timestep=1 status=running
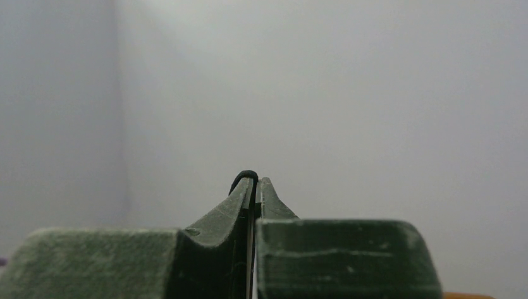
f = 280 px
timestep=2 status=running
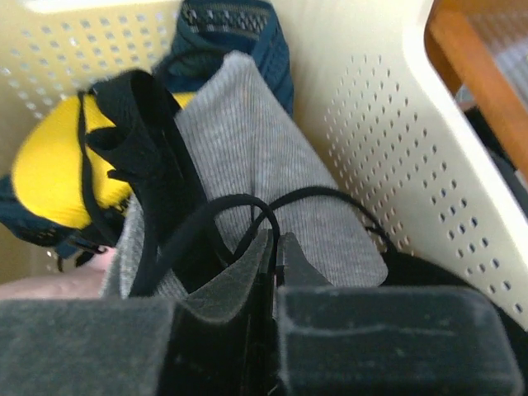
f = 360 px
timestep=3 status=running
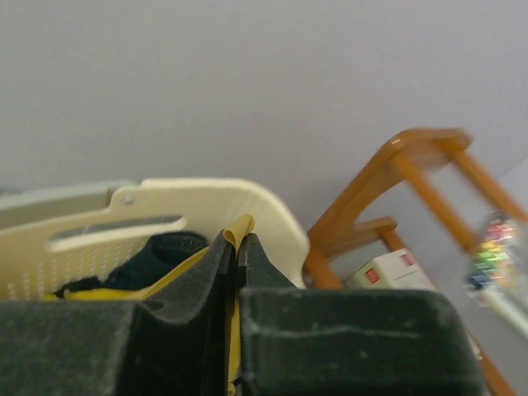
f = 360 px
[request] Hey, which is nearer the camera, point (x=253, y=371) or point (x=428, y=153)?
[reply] point (x=253, y=371)
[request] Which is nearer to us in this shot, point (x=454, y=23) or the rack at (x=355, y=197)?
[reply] rack at (x=355, y=197)
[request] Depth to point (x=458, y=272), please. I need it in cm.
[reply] 57.5
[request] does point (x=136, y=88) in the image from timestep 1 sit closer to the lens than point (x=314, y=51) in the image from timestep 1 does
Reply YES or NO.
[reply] NO
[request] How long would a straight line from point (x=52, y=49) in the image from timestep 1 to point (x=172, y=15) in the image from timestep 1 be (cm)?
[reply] 28.7
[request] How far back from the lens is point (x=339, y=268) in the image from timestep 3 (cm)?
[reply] 37.6
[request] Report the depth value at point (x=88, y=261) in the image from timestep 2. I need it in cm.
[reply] 19.5
